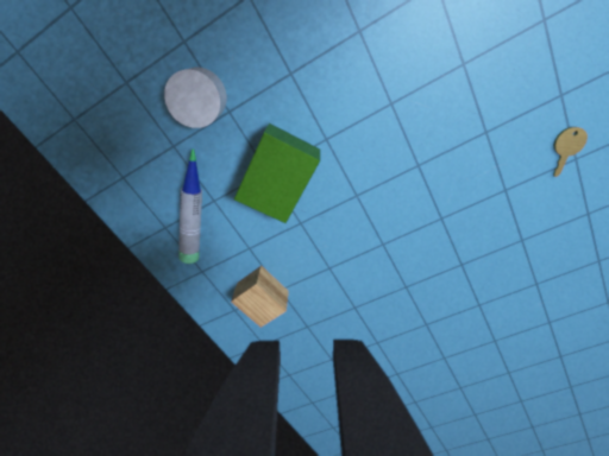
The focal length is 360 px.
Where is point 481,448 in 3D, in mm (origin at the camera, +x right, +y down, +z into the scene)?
(243, 304, 493)

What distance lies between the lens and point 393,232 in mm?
338

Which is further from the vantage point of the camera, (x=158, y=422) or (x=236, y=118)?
(x=158, y=422)

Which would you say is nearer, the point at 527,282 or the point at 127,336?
the point at 527,282

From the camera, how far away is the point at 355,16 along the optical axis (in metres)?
0.256

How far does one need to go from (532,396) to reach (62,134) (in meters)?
0.578

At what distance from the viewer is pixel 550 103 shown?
0.280 metres

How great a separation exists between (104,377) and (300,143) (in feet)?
1.969

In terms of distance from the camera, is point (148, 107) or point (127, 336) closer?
point (148, 107)

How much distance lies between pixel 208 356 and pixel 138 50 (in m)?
0.802

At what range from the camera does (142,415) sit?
2.207 feet

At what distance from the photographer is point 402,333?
1.304 ft

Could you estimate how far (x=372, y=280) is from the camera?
365 millimetres

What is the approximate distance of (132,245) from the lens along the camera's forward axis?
0.353m

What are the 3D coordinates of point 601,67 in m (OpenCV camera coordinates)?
(0.221, -0.120, 0.266)

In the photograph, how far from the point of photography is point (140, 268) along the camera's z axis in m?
0.835

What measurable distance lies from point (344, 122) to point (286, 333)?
0.781ft
